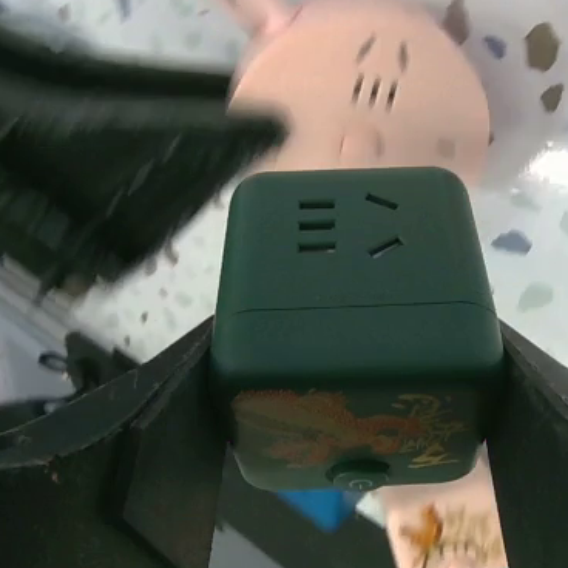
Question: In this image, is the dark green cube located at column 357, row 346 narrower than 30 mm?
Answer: no

